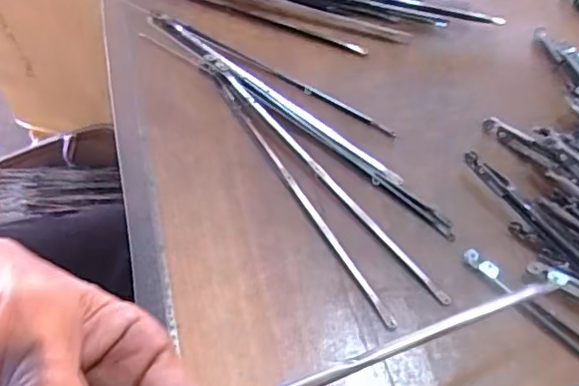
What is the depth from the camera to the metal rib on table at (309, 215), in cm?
29.5
